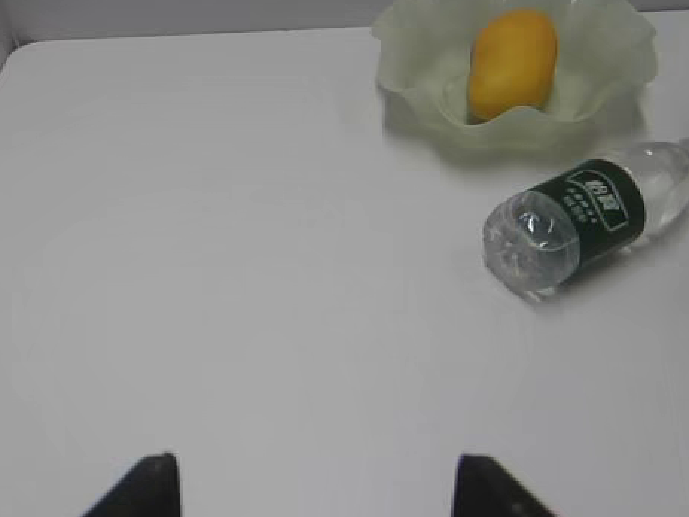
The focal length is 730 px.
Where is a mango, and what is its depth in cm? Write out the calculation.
Location: (514, 51)
Edge pixels: (473, 61), (554, 70)
Size in the image = √((554 − 473)² + (70 − 61)²) = 81 px
Real size ≈ 5.9 cm
Depth = focal length × real size / size in the image = 730 × 5.9 / 81 = 53.2 cm
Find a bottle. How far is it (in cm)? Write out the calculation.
Location: (619, 197)
Edge pixels: (585, 164), (626, 245)
Size in the image = √((626 − 585)² + (245 − 164)²) = 91 px
Real size ≈ 5.4 cm
Depth = focal length × real size / size in the image = 730 × 5.4 / 91 = 43.3 cm
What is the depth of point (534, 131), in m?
0.518
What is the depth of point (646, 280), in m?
0.452
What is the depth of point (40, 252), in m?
0.500
